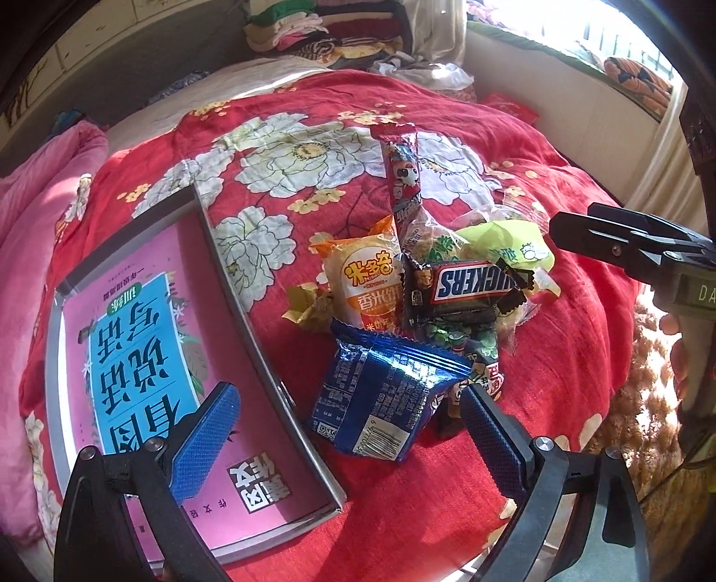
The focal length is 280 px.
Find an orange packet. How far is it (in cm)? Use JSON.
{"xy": [364, 267], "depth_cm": 14.3}
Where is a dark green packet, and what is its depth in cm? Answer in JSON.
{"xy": [470, 340], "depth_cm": 13.8}
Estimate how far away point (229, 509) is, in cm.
12.0
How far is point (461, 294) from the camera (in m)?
0.14
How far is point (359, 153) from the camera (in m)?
0.26
